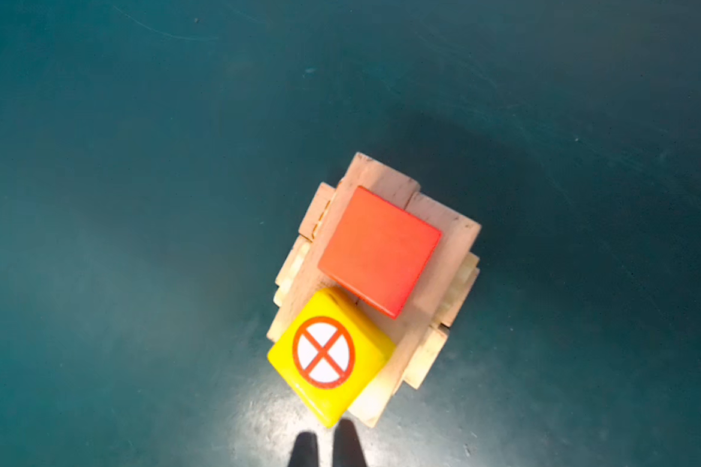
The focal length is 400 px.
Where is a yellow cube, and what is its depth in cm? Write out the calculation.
Location: (330, 352)
Edge pixels: (297, 392), (363, 313)
Apparent size = √((363 - 297)² + (392 - 313)²) = 103 px
Real size ≈ 3.2 cm
Distance = focal length · real size / apparent size = 400 · 3.2 / 103 = 12.4 cm
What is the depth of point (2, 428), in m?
0.269
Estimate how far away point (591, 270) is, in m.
0.156
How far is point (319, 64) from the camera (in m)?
0.204
